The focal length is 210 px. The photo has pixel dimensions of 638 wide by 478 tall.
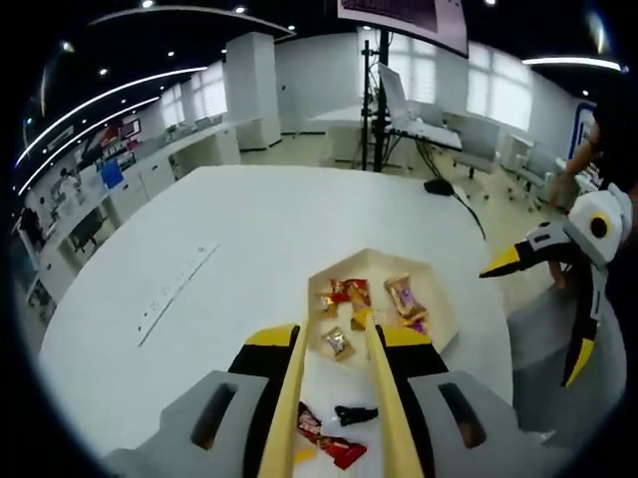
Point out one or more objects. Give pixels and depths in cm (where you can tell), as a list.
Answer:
- grey mesh chair [558,344]
- thin strip [179,289]: 31.5 cm
- black stand [380,100]
- pale hexagonal tray [441,299]: 26.9 cm
- red wrapped sweet [325,438]

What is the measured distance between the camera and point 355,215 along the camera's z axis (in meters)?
0.482

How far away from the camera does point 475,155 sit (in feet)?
6.621

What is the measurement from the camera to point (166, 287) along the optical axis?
315mm

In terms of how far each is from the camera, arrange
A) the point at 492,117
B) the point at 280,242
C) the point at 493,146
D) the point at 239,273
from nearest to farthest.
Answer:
the point at 239,273, the point at 280,242, the point at 493,146, the point at 492,117

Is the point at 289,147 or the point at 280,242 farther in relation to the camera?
the point at 289,147

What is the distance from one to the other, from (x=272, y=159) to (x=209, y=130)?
1.191 m

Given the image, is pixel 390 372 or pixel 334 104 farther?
pixel 334 104

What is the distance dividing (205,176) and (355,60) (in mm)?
4153

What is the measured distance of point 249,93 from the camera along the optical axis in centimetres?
316.9

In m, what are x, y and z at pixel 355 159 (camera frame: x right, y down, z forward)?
(0.257, -0.942, 2.489)

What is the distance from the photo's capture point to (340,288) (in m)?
0.295

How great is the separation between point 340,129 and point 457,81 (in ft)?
10.309

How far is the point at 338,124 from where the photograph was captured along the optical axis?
184.3 centimetres

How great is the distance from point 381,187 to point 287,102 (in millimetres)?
4593

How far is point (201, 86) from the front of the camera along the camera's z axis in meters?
3.598

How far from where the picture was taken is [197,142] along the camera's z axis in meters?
2.325

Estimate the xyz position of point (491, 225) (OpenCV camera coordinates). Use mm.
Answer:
(1540, -101, 1644)
